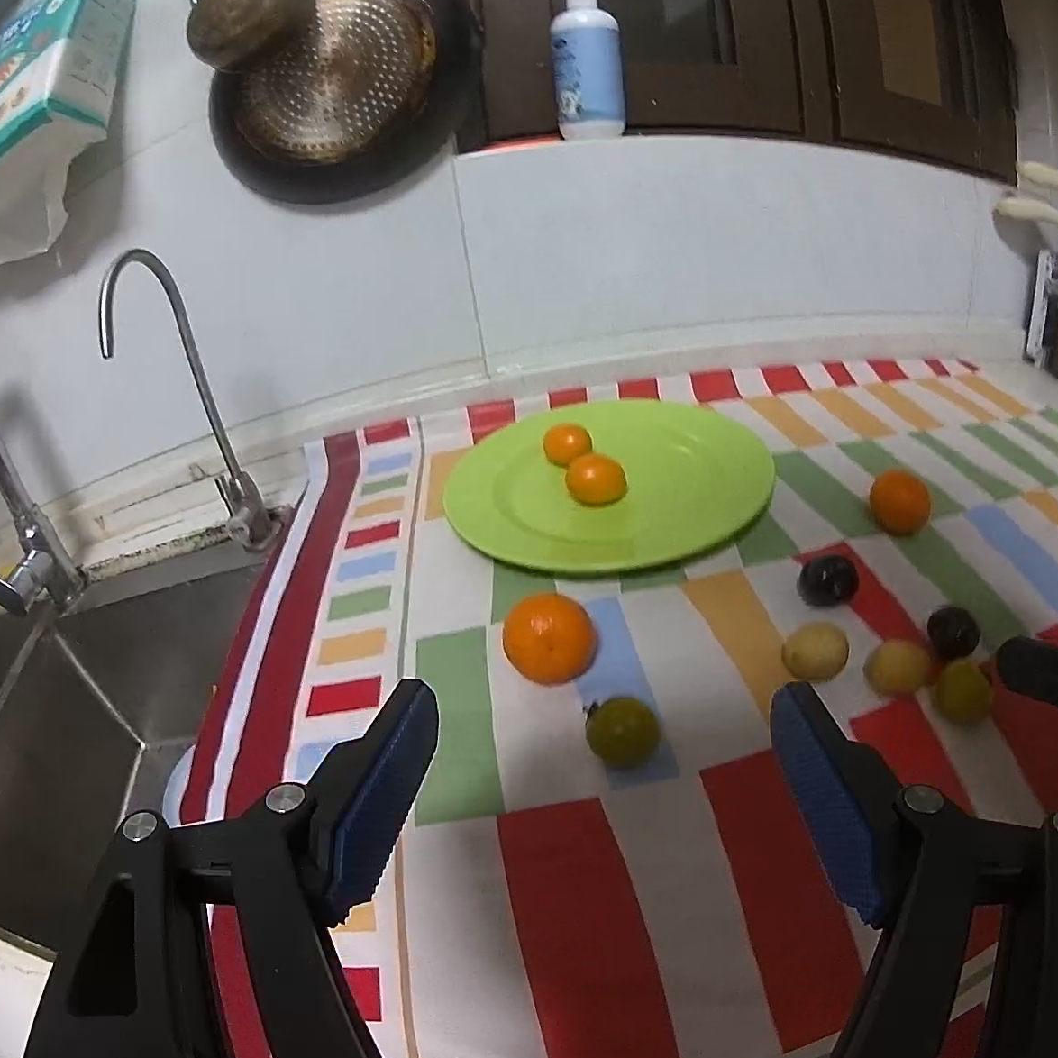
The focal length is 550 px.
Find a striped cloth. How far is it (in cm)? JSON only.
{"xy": [572, 931], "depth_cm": 15.2}
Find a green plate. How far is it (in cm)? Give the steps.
Location: (697, 471)
Edge pixels: (444, 499), (774, 475)
Apparent span = sqrt((774 - 444)**2 + (499 - 475)**2) = 331 px
Actual span ~ 21.4 cm
Distance = focal length * actual span / apparent span = 550 * 21.4 / 331 = 35.6 cm
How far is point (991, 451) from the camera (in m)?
0.383
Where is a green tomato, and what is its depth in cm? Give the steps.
Location: (622, 731)
Edge pixels: (586, 732), (660, 732)
Apparent span = 660 - 586 = 74 px
Actual span ~ 2.8 cm
Distance = focal length * actual span / apparent span = 550 * 2.8 / 74 = 20.8 cm
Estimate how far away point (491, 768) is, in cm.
20.9
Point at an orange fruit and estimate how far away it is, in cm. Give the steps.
Location: (547, 638)
Edge pixels: (502, 638), (597, 638)
Apparent span = 597 - 502 = 95 px
Actual span ~ 4.1 cm
Distance = focal length * actual span / apparent span = 550 * 4.1 / 95 = 23.7 cm
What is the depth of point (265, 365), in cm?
41.2
